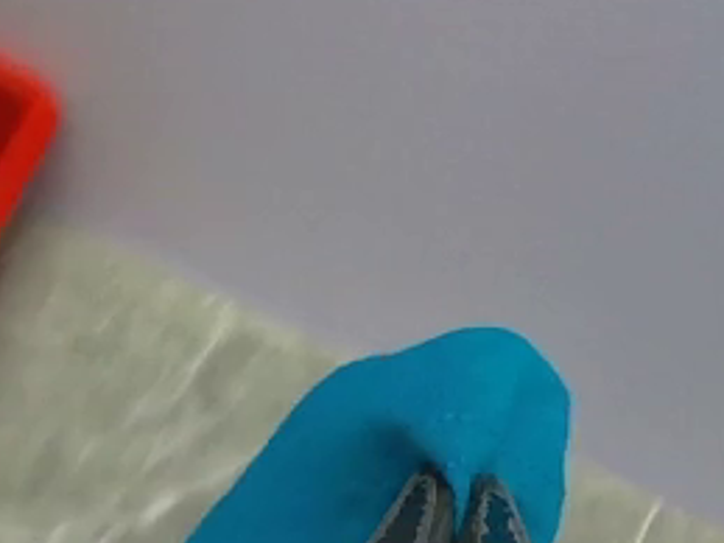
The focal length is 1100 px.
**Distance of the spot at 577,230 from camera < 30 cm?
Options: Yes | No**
No

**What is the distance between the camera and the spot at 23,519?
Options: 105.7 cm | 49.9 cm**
49.9 cm

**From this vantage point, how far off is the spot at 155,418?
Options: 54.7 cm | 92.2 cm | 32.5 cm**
54.7 cm

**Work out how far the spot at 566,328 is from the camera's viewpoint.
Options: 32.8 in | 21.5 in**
21.5 in

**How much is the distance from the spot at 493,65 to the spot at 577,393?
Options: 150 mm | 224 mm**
224 mm

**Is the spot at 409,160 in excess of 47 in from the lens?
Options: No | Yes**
No

